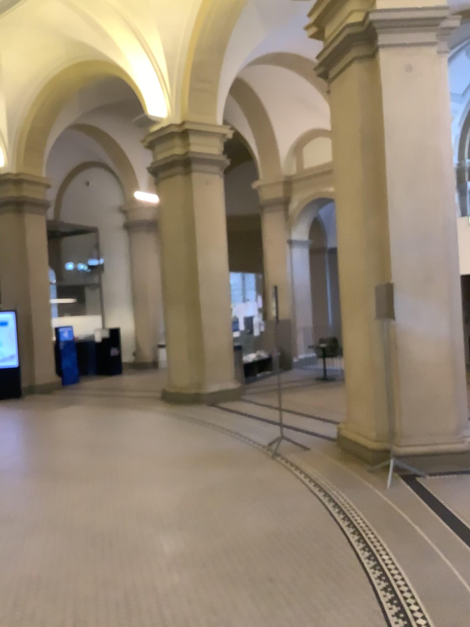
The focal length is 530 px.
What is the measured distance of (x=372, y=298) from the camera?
4887 mm

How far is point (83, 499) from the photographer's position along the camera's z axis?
14.5 feet

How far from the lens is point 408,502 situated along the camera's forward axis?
13.3 feet

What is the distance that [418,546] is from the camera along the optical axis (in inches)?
132

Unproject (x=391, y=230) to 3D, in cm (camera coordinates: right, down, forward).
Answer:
(148, -72, 494)

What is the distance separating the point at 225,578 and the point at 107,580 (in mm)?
704

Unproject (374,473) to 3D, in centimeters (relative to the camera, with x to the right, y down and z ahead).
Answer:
(127, 150, 475)

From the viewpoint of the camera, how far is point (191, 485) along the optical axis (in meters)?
4.65

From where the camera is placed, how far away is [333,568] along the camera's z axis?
10.3 feet

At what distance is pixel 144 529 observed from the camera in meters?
3.81

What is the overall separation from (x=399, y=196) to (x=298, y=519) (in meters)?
3.04

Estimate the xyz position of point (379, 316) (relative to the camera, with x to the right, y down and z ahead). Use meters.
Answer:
(1.33, 0.08, 4.80)

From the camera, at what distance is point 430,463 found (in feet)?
15.9

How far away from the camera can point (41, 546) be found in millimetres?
3629
